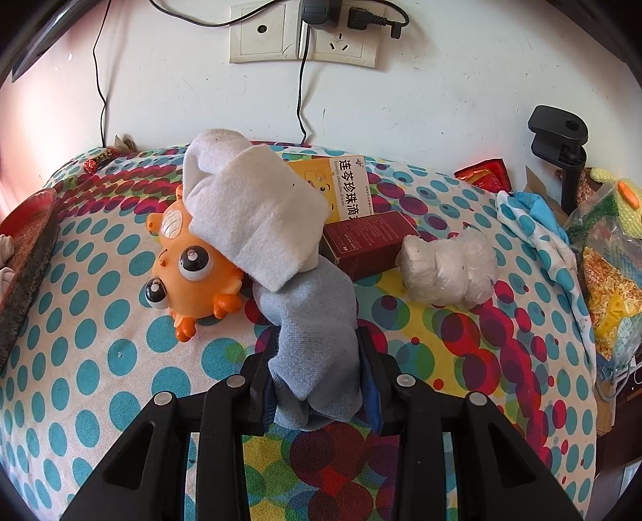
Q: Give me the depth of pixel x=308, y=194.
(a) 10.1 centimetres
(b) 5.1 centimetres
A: a
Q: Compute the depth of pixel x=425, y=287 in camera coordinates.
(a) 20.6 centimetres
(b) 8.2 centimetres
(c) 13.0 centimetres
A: c
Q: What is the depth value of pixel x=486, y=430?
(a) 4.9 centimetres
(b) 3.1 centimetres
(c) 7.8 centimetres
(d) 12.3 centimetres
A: a
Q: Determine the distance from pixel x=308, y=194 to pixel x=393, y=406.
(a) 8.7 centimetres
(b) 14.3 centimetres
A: a
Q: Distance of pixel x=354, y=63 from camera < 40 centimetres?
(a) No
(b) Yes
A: b
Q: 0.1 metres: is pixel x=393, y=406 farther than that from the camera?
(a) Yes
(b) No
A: b
